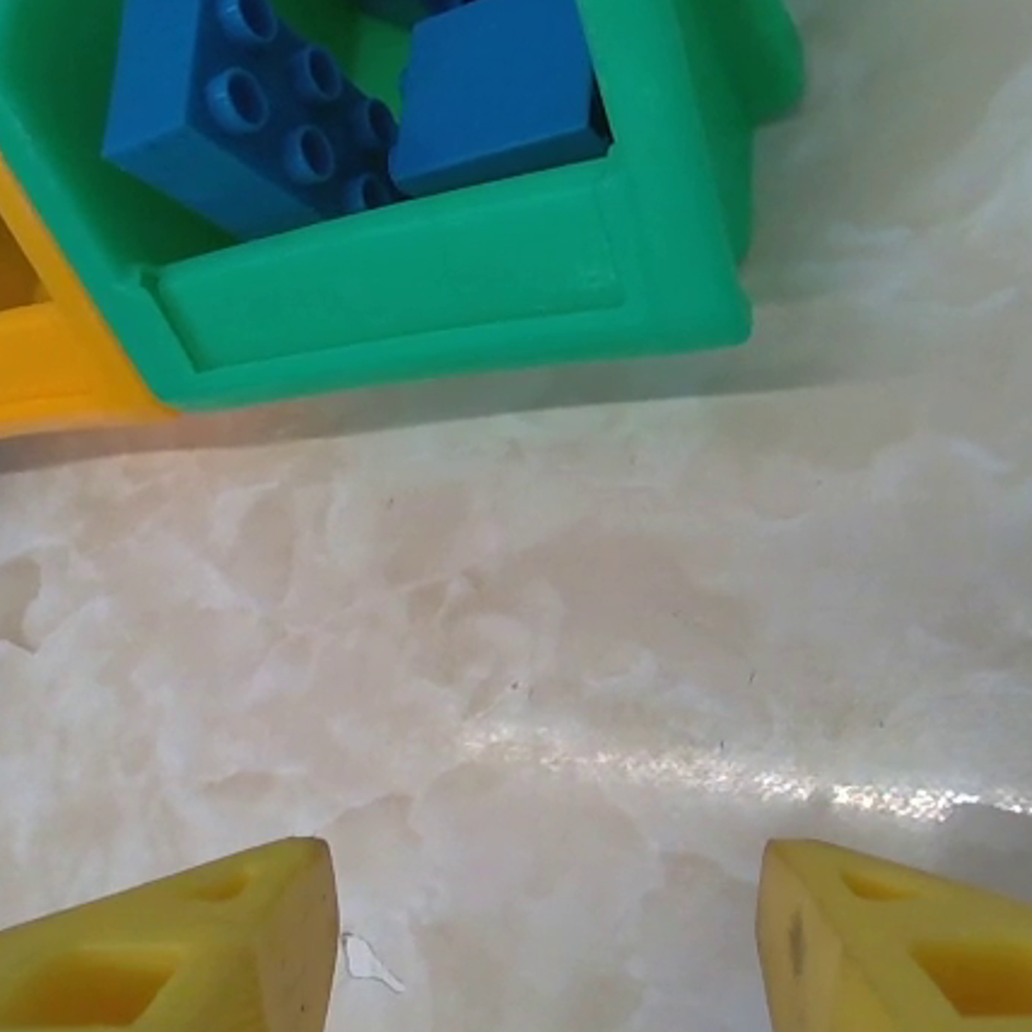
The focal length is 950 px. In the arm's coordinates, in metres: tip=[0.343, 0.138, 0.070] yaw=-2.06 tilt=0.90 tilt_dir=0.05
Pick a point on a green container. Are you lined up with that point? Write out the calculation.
Green container: pixel (599, 259)
Spot straight below the gripper: (762, 860)
Offset right in the image ≈ -0.002 m
Offset up in the image ≈ 0.080 m
Image right, in the arm's axes = (cos(yaw), sin(yaw)) = (cos(-2.06), sin(-2.06)) = (-0.470, -0.883)
Image up, in the arm's axes = (-sin(yaw), cos(yaw)) = (0.883, -0.470)
Move = offset right × image right + offset up × image up = -0.002 × (-0.470, -0.883) + 0.080 × (0.883, -0.470) = (0.072, -0.036) m
Target = tip + move = (0.343, 0.138) + (0.072, -0.036) = (0.415, 0.102) m
Distance to move = √(0.072² + (-0.036)²) = 0.080 m
Lined up (within 0.02 m)? 0.080 ≥ 0.02, so no
